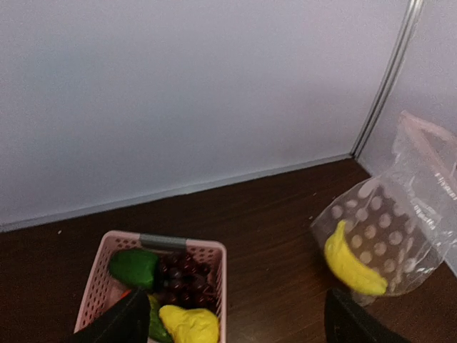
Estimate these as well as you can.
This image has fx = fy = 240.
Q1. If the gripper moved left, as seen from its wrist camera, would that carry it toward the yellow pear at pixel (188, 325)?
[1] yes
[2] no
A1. [1] yes

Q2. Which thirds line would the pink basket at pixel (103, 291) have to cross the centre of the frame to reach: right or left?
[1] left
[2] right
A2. [2] right

